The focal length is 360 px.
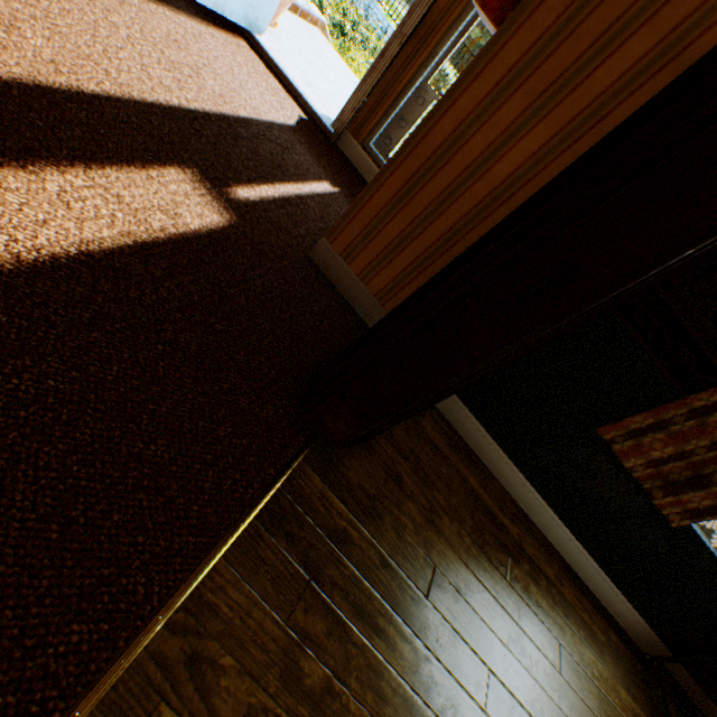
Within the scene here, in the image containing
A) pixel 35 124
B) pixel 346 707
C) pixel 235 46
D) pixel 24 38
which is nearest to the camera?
pixel 346 707

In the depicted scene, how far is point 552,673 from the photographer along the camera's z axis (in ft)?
6.01

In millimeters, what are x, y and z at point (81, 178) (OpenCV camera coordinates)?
(-1141, -740, 1475)

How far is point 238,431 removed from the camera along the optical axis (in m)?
1.37

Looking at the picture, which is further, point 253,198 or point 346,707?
point 253,198

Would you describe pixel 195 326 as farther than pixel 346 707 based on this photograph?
Yes

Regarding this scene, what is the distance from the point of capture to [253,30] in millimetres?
3383

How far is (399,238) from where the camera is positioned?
6.54 feet

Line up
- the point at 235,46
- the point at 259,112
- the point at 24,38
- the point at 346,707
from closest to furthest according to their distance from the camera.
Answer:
the point at 346,707
the point at 24,38
the point at 259,112
the point at 235,46

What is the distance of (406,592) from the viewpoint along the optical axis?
4.94ft

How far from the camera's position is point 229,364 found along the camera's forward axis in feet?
4.90

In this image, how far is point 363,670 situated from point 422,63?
4.00 m

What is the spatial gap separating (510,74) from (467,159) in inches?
13.2

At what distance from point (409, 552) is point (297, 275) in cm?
156

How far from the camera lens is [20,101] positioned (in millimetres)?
1470

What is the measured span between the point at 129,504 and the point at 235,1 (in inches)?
160

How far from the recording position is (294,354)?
1.76 m

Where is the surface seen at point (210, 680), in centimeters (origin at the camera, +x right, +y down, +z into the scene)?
(-40, 87, 96)

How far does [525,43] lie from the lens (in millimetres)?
1435

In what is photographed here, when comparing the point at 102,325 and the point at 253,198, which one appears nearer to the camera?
the point at 102,325

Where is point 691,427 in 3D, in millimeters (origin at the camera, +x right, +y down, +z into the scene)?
(1583, 327, 1703)

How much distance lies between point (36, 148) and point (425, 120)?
5.37 feet

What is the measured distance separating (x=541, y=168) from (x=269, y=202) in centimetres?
155
